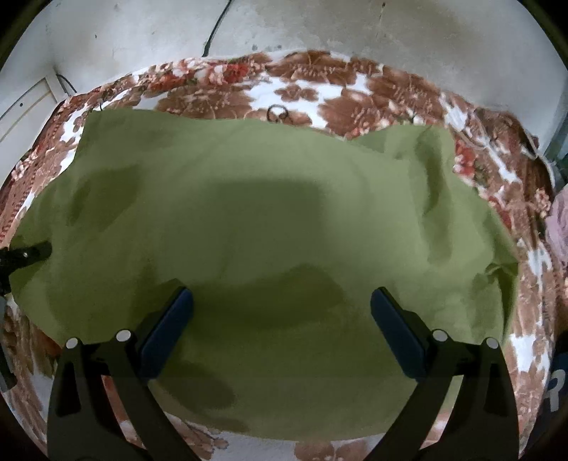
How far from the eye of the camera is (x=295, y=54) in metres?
0.42

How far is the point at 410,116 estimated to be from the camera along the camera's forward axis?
0.37 meters

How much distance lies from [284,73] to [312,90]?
96 mm

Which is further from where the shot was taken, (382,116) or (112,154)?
(382,116)

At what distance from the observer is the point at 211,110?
0.36m

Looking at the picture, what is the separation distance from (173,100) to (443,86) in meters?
0.71

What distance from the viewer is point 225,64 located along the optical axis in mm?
417

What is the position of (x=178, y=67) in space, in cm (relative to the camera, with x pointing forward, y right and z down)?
(42.2, -28.8, -44.7)

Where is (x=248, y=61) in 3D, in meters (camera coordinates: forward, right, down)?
(0.421, -0.088, -0.424)

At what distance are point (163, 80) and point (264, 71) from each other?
27.0 cm

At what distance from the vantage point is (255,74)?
1.369 ft

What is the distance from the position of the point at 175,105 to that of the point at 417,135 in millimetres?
441

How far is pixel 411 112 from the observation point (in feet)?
1.22

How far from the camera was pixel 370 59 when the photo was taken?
399 millimetres

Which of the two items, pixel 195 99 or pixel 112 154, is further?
pixel 195 99

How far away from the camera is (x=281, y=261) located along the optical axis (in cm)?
14.7

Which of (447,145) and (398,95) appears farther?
(398,95)

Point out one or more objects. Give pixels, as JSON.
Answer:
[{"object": "green cloth", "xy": [270, 226]}, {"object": "pale wall", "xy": [319, 31]}, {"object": "small dark ring", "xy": [277, 113]}]
